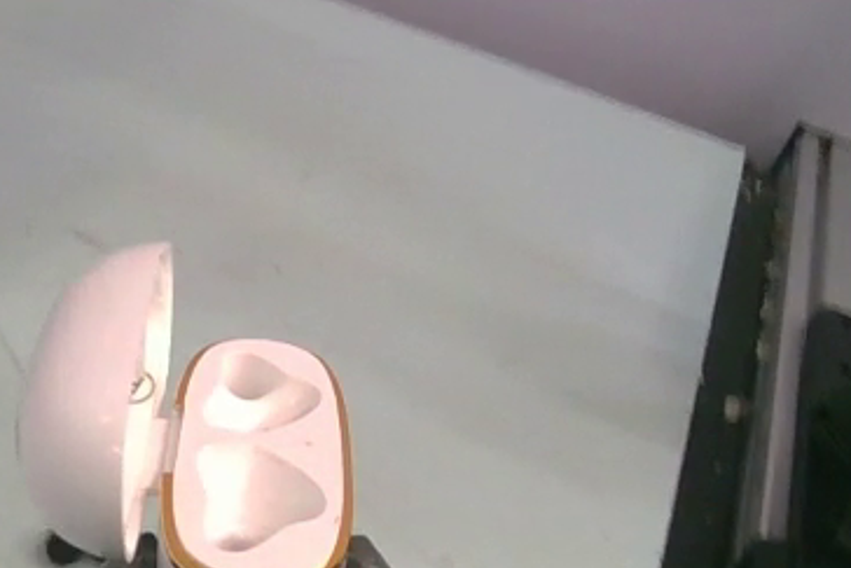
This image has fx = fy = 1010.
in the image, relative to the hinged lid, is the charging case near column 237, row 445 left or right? right
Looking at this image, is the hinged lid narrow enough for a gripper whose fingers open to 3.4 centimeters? yes
